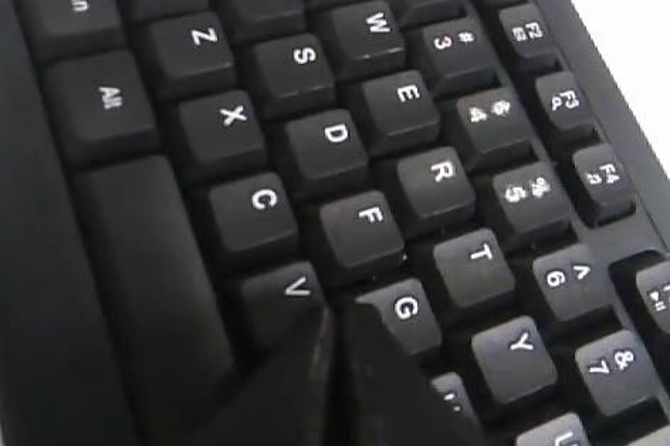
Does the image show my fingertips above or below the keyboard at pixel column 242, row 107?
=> Below.
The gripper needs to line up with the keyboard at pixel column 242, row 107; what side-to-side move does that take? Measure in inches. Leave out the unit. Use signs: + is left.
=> 0.7
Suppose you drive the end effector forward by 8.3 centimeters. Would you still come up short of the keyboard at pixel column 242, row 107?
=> Nope.
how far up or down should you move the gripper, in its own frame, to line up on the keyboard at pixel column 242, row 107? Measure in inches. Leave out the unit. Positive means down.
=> -1.6
